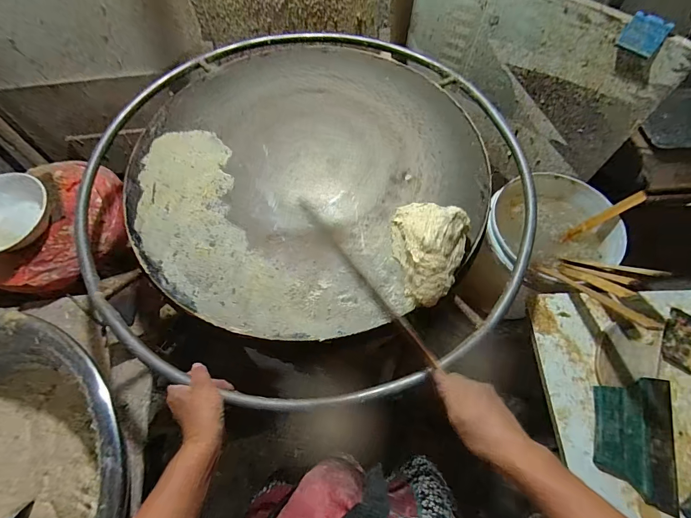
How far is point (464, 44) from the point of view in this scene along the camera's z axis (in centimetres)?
88.2

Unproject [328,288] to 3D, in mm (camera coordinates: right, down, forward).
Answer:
(-25, 45, 530)

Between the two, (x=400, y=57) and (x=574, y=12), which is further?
(x=400, y=57)

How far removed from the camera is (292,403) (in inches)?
18.46

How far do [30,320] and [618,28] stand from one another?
116.3cm

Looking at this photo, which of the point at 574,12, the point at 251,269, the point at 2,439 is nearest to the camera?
the point at 251,269

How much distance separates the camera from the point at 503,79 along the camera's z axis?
0.881m

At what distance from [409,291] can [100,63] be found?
3.432 feet

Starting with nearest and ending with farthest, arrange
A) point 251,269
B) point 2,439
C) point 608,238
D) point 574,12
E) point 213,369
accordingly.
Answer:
1. point 251,269
2. point 2,439
3. point 574,12
4. point 608,238
5. point 213,369

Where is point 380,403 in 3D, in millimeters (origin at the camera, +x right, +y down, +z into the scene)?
(115, 470, 1133)

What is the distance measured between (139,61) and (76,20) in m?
0.150

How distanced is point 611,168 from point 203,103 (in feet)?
3.760

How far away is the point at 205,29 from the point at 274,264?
66.4cm

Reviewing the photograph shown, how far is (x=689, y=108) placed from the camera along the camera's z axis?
109.6 centimetres

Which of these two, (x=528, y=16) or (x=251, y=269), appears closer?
(x=251, y=269)

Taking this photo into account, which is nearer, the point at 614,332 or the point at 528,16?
the point at 614,332

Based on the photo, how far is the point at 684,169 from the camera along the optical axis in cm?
108.5

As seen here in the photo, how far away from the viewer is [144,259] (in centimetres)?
55.2

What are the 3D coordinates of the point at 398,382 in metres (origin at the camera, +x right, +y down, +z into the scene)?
(0.073, 0.171, 0.484)

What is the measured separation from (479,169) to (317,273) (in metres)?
0.349

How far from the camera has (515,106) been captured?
90.1 centimetres

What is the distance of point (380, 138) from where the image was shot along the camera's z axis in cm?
65.4

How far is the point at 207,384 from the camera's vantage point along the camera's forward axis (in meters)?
0.460
